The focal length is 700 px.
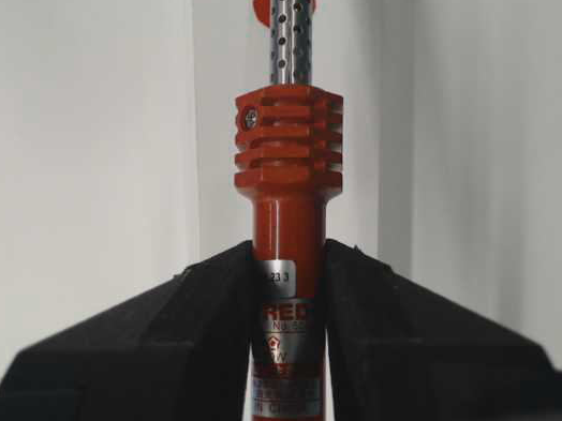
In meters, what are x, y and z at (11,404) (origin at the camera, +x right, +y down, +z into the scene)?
(-0.027, 0.020, 0.071)

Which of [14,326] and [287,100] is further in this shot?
[14,326]

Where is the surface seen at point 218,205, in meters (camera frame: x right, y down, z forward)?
(-0.019, -0.002, 0.216)

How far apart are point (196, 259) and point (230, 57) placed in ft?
0.222

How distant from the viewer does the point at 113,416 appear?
6.9 cm

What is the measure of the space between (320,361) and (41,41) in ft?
0.475

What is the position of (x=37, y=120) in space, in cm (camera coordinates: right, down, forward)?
(-8.0, -2.9, 23.1)

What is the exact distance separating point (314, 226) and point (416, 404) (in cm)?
8.0

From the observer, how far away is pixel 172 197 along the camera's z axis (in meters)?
0.233

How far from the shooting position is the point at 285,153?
5.72 inches

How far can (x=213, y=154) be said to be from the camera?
0.708 feet

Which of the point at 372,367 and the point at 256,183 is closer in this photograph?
the point at 372,367

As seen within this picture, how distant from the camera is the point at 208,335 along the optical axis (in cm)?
9.2

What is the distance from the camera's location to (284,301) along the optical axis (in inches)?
5.73

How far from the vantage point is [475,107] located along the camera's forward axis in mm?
225

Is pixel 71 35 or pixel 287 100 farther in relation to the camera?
pixel 71 35

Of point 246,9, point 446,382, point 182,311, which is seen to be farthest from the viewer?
point 246,9

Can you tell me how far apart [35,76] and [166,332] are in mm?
164

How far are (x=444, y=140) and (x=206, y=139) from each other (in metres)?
0.077

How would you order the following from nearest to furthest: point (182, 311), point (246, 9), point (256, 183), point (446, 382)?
1. point (446, 382)
2. point (182, 311)
3. point (256, 183)
4. point (246, 9)

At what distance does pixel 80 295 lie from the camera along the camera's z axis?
23.9cm

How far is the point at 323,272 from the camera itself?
15.0cm
